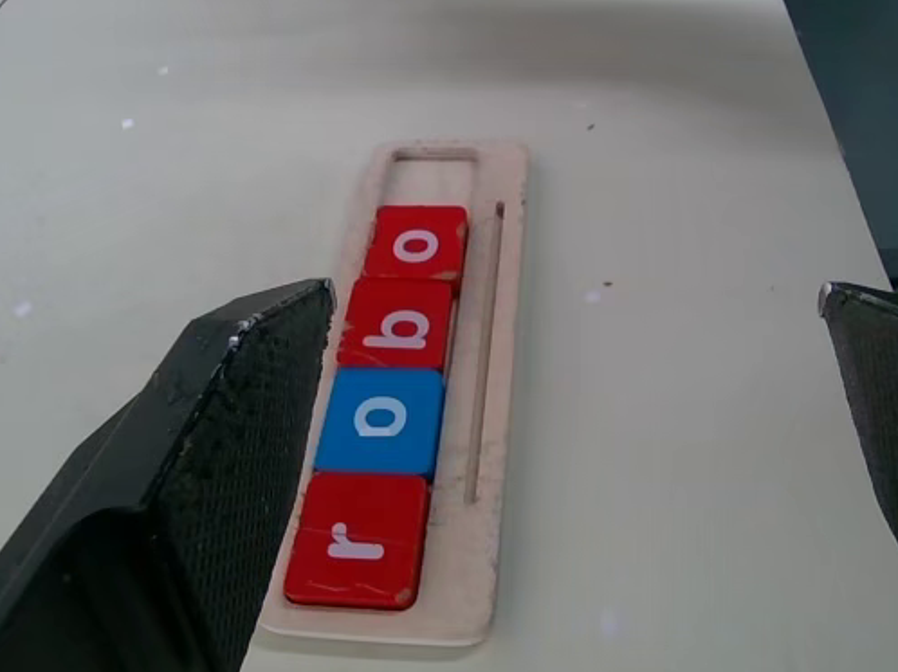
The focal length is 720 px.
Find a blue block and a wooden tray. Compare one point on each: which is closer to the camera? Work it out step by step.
Blue block: at (383, 415), depth ≈ 19.2 cm
Wooden tray: at (480, 177), depth ≈ 25.4 cm
Comparison: 19.2 < 25.4
Answer: blue block
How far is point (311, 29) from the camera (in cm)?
31.5
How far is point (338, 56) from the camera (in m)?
0.30
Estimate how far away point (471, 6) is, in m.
0.33
